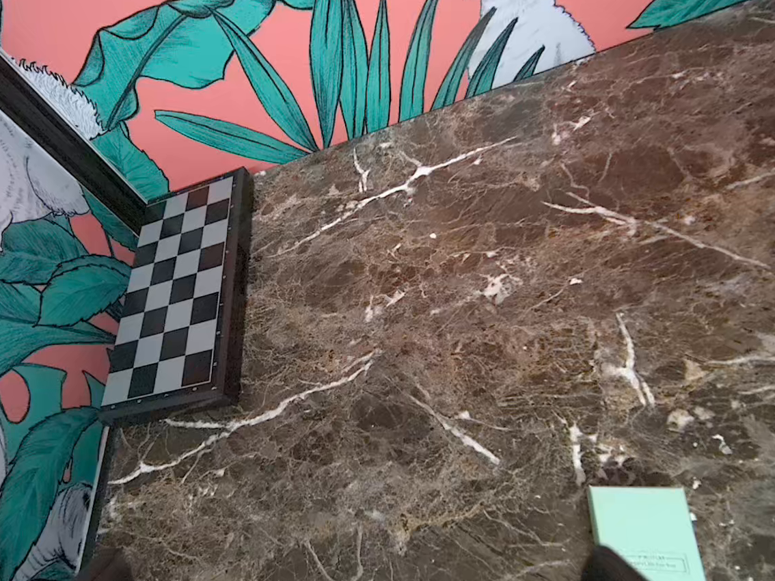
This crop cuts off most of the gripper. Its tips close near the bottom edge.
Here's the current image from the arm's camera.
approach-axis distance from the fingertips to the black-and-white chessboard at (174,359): 33.0 cm
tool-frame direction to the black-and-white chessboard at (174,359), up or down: down
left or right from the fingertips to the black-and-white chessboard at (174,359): left
